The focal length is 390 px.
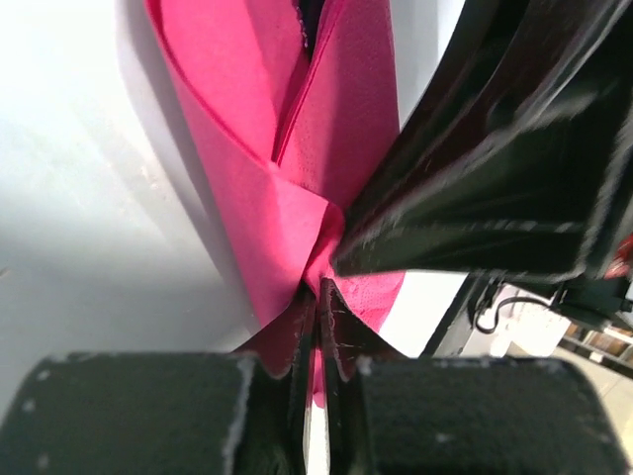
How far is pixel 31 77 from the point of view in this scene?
0.065 m

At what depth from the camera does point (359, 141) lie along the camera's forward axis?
138 mm

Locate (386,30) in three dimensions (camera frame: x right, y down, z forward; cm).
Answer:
(2.2, -6.9, 12.6)

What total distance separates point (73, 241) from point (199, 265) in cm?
3.5

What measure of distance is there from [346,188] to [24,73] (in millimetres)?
99

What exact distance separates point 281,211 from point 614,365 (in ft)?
17.655

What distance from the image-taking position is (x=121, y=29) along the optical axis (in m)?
0.073

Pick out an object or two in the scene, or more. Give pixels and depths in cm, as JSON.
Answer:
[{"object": "napkin", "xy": [247, 148], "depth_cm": 10.4}]

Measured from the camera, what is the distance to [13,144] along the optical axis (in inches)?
2.62

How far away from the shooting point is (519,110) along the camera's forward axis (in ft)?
0.287

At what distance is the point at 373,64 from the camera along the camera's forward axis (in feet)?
0.420

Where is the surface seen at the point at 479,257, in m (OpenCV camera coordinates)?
(0.056, 0.006, 0.136)

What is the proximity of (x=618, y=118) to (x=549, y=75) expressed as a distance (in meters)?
0.021

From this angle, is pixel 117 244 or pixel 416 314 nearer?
pixel 117 244

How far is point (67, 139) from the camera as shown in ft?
0.239

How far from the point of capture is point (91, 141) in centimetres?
7.6

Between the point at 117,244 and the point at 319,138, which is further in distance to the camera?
the point at 319,138

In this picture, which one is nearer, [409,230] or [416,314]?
[409,230]
